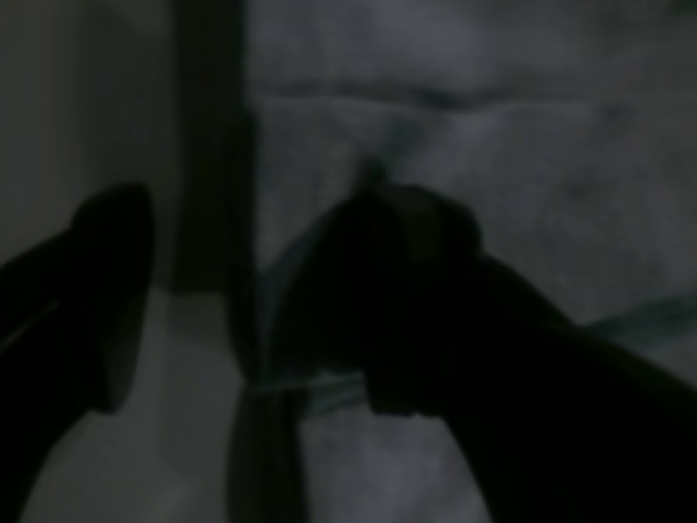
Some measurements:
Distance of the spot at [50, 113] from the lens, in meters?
Approximately 0.099 m.

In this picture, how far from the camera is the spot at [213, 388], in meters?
Approximately 0.120 m.

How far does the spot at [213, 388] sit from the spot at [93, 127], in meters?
Approximately 0.062 m.

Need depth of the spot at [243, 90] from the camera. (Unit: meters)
Approximately 0.107 m.

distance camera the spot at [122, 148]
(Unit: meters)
Approximately 0.105 m.

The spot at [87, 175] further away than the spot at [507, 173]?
No.

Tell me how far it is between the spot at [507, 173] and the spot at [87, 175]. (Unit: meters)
Approximately 0.098 m.

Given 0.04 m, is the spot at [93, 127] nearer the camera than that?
No.

